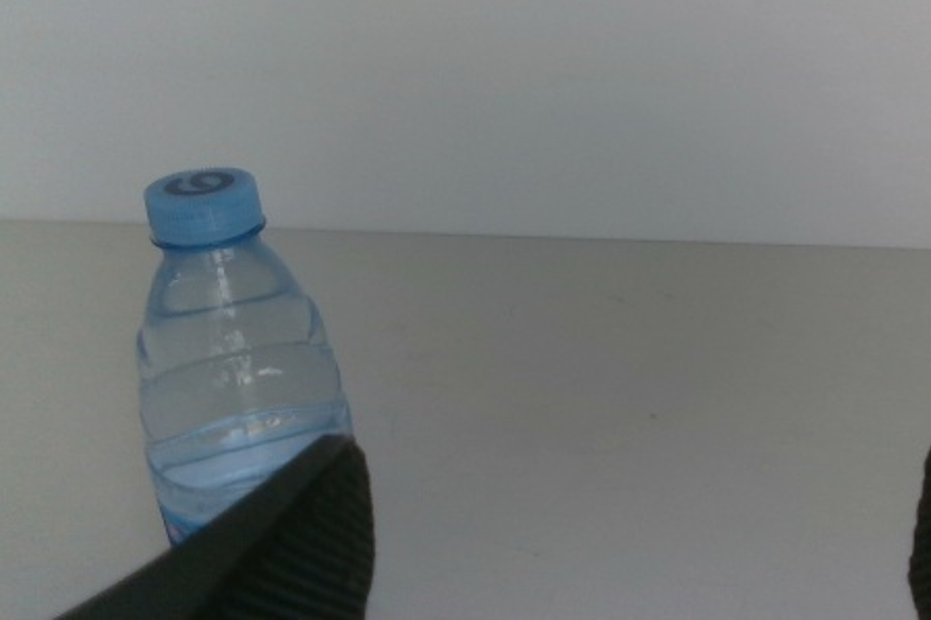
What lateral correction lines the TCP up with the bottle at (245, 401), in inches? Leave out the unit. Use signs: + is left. 4.6
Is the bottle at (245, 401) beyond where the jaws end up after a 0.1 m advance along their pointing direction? Yes
